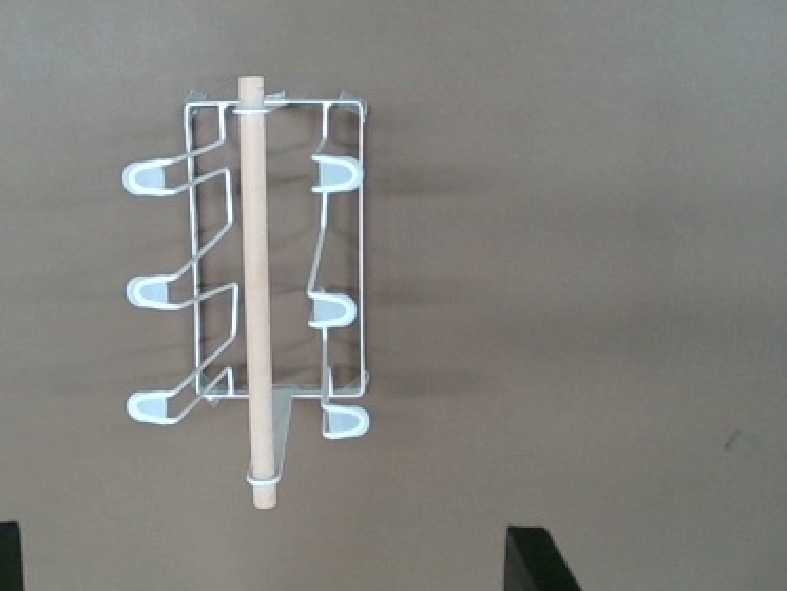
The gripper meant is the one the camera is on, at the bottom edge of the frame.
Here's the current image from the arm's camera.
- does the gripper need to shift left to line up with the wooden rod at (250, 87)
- yes
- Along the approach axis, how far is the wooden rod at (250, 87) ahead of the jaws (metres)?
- 0.283 metres
